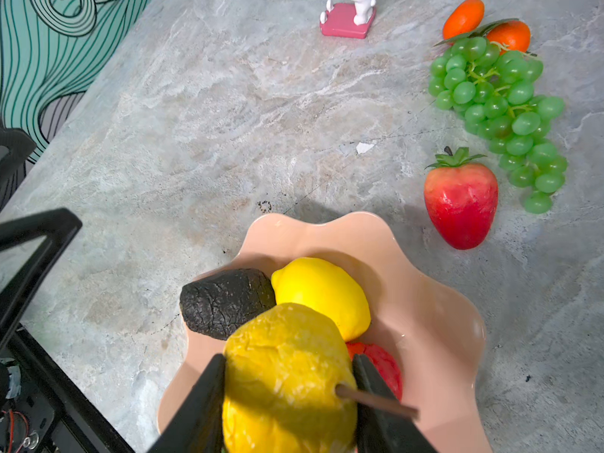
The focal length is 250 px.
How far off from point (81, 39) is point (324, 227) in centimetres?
64.1

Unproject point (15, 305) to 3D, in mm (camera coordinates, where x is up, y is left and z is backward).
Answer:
(-39, 151, -127)

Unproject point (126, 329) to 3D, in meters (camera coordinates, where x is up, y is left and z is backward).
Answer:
(-0.121, 0.220, -0.309)

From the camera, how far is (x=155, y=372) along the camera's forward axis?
28.5 cm

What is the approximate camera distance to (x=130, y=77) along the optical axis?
18.20 inches

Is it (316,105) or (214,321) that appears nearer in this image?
(214,321)

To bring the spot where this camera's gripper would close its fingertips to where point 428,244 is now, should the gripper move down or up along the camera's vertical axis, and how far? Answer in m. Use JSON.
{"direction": "up", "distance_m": 0.033}

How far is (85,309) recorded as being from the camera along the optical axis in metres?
0.330

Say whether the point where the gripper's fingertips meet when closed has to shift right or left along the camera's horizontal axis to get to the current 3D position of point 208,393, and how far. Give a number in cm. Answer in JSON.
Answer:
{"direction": "left", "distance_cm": 2.1}

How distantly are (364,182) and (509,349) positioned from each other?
19.3 cm

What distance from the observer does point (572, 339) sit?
8.67 inches

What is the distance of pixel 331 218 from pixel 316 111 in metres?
0.147

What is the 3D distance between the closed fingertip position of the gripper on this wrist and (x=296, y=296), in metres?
0.108

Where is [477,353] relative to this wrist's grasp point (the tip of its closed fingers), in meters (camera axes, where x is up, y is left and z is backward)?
(-0.030, -0.123, -0.083)

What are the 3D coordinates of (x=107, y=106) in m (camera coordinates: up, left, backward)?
(0.209, 0.362, -0.452)

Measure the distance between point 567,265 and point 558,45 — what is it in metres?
0.240

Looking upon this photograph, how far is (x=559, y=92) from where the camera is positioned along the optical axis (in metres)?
0.283

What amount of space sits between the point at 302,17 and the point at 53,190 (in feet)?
1.640

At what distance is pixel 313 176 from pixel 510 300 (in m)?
0.223

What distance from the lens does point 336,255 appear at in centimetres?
24.5

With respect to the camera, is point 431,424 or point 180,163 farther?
point 180,163

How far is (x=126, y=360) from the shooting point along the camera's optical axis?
0.974ft

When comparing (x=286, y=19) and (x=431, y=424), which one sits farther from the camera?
(x=286, y=19)

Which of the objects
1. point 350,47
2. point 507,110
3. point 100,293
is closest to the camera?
point 507,110

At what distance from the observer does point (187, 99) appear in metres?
0.410

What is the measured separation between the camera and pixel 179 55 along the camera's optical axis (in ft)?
1.473

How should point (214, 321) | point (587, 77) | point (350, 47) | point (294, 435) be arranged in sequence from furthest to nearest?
1. point (350, 47)
2. point (587, 77)
3. point (214, 321)
4. point (294, 435)
